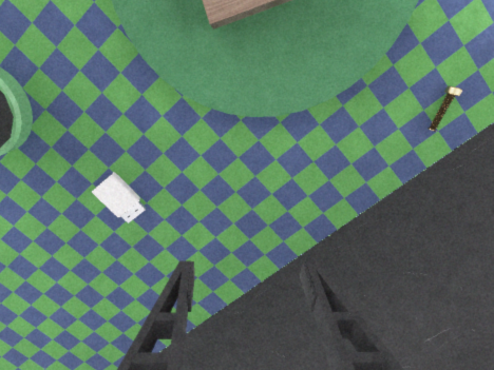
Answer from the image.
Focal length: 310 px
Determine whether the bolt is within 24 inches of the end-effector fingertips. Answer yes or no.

yes

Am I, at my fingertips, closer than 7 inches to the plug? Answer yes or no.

no

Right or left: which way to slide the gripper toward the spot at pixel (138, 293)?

left

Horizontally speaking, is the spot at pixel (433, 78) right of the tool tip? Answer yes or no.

yes

